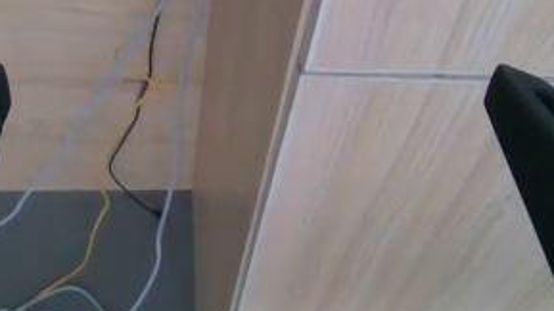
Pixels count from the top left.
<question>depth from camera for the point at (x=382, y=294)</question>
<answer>26.7in</answer>
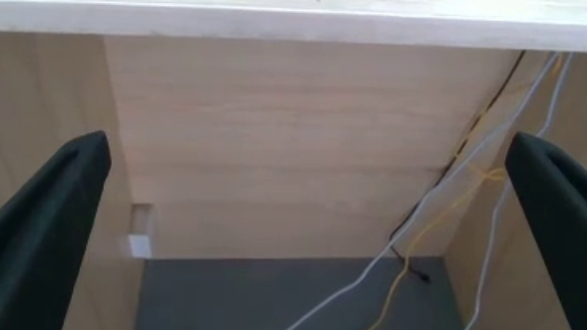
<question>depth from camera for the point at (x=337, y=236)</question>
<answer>48.6in</answer>
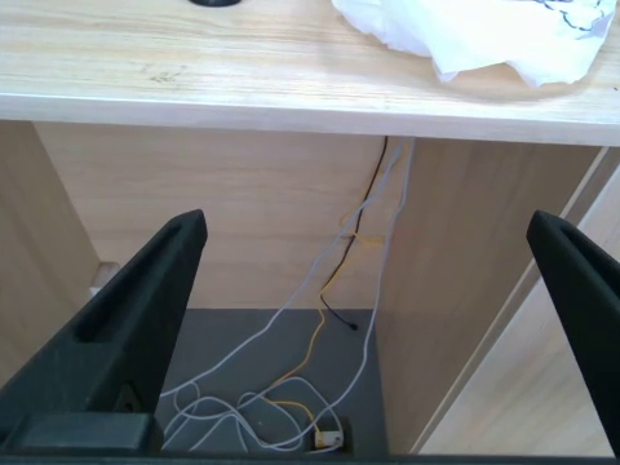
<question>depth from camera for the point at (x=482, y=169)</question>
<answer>21.3in</answer>
